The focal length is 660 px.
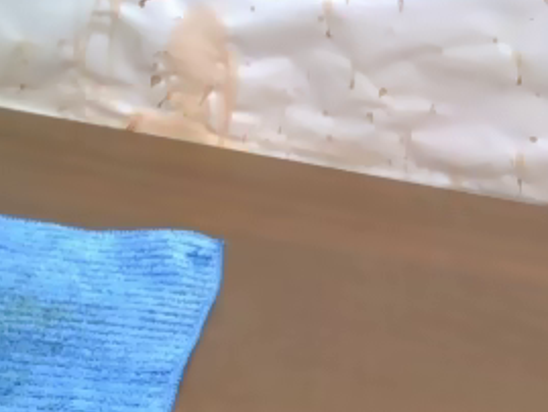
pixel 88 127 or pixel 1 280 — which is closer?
pixel 1 280

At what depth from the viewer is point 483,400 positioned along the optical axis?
1.178 ft

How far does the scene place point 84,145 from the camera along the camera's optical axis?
58.9 cm

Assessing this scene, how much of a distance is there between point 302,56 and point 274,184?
0.116 metres

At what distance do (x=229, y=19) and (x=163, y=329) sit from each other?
30.6 centimetres

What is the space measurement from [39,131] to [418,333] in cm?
37.0

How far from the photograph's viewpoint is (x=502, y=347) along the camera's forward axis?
1.329 feet

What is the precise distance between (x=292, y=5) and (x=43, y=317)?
0.330 metres

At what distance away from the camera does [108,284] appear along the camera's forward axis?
414mm

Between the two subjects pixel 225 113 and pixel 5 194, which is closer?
pixel 5 194

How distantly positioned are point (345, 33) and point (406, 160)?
0.416 ft

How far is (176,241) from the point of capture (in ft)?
1.479

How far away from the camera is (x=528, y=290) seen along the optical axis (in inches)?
18.60

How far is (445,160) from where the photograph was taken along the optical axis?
61.0cm

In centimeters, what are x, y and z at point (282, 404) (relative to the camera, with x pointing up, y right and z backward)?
(-10.3, 0.5, -34.2)

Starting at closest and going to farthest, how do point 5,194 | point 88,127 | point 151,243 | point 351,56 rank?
point 151,243
point 5,194
point 351,56
point 88,127

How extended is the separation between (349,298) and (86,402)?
17.8cm

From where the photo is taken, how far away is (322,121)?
0.611m

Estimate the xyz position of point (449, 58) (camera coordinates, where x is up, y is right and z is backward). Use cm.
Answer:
(13.0, 15.4, -57.2)

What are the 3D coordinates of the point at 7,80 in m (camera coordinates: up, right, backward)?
(0.106, -0.225, -0.631)

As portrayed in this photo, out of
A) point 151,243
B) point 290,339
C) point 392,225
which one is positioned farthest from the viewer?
point 392,225

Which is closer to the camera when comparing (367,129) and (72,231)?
(72,231)

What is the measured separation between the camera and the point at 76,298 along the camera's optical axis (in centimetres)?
39.9
